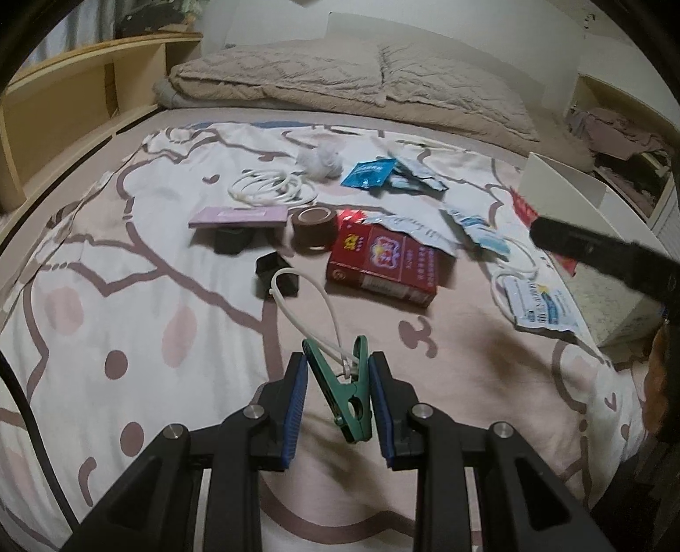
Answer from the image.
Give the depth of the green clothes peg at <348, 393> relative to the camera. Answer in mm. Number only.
102

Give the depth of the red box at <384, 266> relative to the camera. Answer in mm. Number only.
207

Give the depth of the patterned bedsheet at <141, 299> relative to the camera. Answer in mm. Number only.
176

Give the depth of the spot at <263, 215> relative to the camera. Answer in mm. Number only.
247

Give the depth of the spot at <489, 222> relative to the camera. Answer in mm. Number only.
342

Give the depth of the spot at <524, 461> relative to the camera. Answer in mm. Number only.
45

